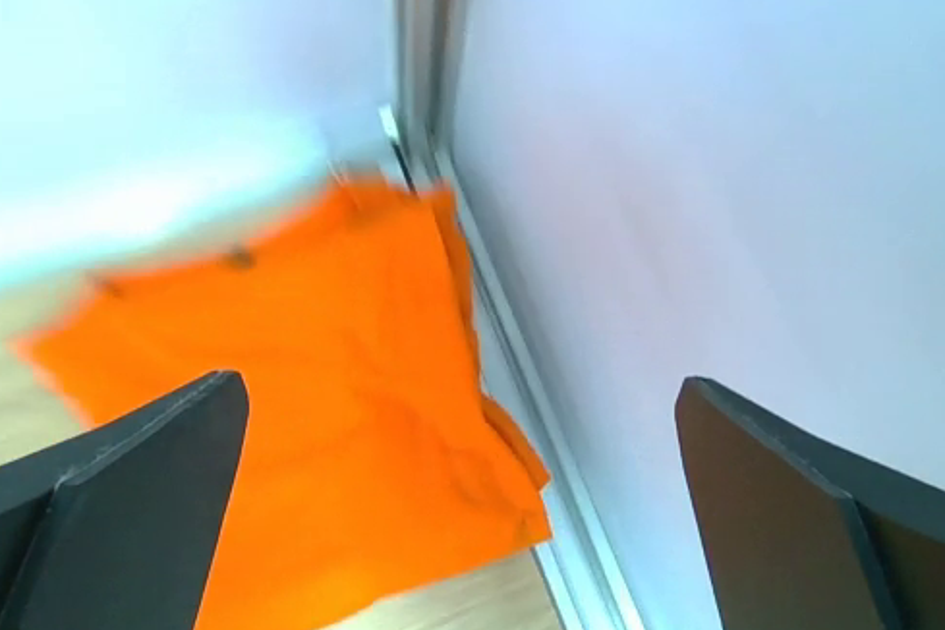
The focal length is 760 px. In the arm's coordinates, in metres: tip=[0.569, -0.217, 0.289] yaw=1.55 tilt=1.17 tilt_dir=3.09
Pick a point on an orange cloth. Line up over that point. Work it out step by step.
Orange cloth: at (385, 482)
Going straight down, the gripper lands at: (424, 479)
Error right in the image ≈ -0.021 m
Error up in the image ≈ -0.002 m
Image right, in the arm's axes = (cos(yaw), sin(yaw)) = (cos(1.55), sin(1.55)) = (0.021, 1.000)
Image up, in the arm's axes = (-sin(yaw), cos(yaw)) = (-1.000, 0.021)
Move = error right * image right + error up * image up = -0.021 * (0.021, 1.000) + (-0.002) * (-1.000, 0.021) = (0.002, -0.021) m
Target = tip + move = (0.569, -0.217) + (0.002, -0.021) = (0.571, -0.238) m
Length of the move = sqrt(0.002^2 + (-0.021)^2) = 0.021 m
Lined up before moving (within 0.02 m)? 0.021 >= 0.02, so no
